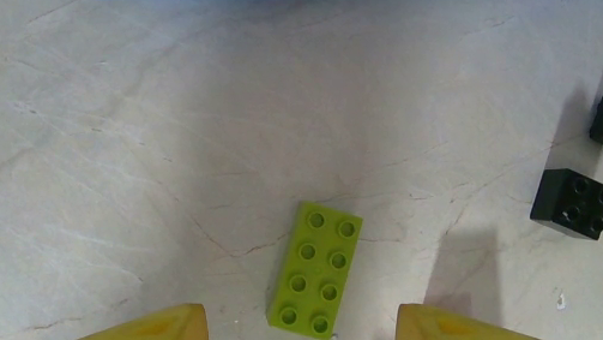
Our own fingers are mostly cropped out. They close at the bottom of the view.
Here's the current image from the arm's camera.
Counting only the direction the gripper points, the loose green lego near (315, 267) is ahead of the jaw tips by 116 mm.
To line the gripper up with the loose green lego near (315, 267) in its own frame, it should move 9 mm to the right and 81 mm down.
